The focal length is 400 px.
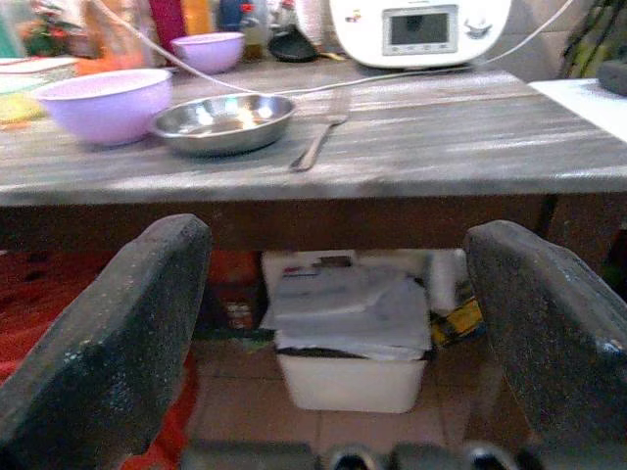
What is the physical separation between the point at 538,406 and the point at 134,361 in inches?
2.85

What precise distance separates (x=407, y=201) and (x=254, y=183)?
129mm

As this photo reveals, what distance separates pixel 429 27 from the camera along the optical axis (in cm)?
62.1

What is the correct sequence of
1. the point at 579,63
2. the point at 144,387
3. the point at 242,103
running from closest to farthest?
1. the point at 144,387
2. the point at 242,103
3. the point at 579,63

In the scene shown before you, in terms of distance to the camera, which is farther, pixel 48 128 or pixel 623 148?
pixel 48 128

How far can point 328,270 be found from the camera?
36.17 inches

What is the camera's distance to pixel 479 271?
0.097m

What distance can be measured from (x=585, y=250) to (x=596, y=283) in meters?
0.342

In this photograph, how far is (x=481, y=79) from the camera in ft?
1.935

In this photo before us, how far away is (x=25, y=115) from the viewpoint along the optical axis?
1.843 feet

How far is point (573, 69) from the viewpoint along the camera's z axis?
0.789 meters

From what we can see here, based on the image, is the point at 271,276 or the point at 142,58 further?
the point at 271,276

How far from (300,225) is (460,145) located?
6.55 inches

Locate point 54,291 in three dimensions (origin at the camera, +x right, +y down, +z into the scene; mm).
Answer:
(-407, 99, 623)

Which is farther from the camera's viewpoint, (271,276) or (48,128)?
(271,276)

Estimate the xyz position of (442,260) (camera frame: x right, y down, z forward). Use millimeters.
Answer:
(285, 71, 867)

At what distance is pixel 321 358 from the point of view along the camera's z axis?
82.6 cm

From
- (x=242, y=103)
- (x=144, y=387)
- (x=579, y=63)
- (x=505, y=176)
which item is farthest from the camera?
(x=579, y=63)

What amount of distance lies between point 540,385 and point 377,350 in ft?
2.460

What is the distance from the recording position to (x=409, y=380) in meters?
0.826

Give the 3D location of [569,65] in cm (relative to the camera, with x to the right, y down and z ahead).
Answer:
(52.1, -33.1, 79.8)

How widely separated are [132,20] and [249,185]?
534mm

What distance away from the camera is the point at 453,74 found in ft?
2.063
